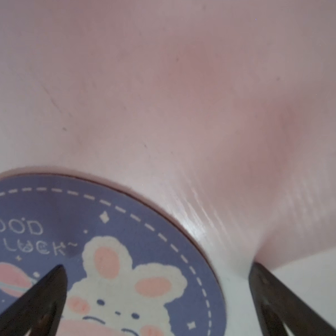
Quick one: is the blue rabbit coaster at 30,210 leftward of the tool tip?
yes
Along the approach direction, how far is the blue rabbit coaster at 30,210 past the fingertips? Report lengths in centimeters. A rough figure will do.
2
